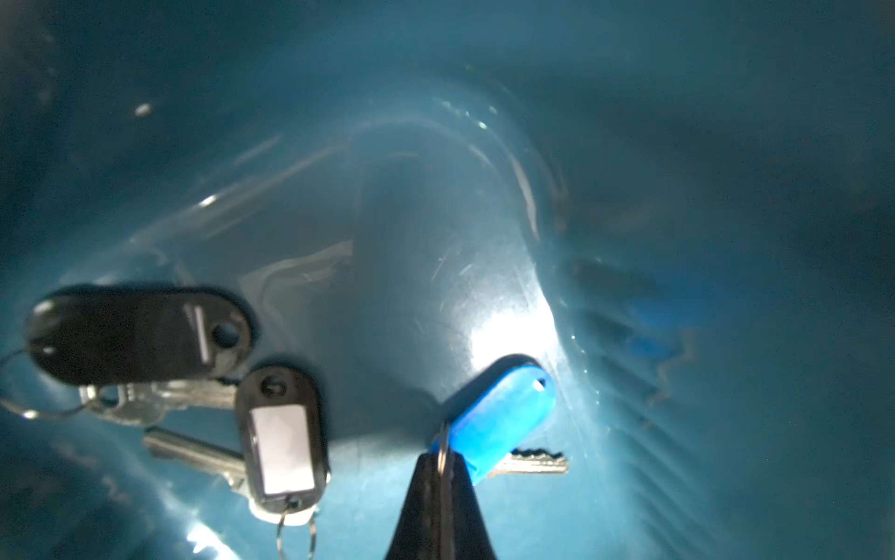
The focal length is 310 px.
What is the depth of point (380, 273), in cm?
8.3
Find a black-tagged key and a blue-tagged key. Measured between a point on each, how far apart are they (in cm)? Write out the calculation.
Black-tagged key: pixel (100, 335), depth ≈ 7.4 cm
Blue-tagged key: pixel (495, 424), depth ≈ 9.8 cm
Offset in the image plane ≈ 10.1 cm
Depth offset = 9.8 - 7.4 = 2.4 cm
Total distance = √(offset in the image plane² + depth offset²) = √(10.1² + 2.4²) = 10.4 cm
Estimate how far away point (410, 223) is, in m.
0.079
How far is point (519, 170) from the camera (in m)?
0.076
